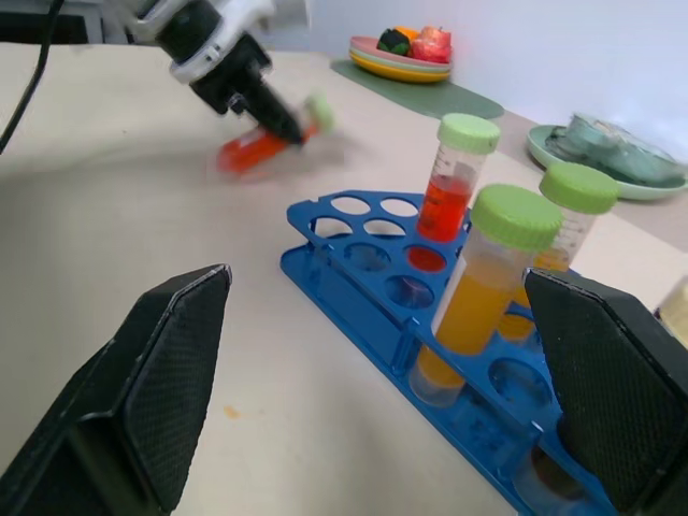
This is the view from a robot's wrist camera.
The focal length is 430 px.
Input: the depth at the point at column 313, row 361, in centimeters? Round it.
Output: Maybe 25 cm.
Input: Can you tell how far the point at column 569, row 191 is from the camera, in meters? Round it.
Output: Maybe 0.19 m.
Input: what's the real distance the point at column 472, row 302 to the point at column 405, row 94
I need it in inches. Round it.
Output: Best guess: 24 in.
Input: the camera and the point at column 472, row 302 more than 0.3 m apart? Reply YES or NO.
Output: NO
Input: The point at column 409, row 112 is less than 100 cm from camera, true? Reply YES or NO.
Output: YES
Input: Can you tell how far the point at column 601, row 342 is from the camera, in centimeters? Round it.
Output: I'd say 7 cm.
